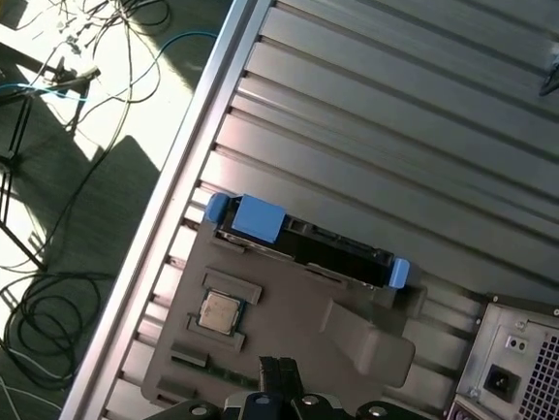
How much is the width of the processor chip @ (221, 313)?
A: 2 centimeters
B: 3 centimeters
B
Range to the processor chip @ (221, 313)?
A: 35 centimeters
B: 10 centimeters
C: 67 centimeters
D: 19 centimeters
A
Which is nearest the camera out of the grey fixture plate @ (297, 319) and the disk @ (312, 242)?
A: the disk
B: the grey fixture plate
A
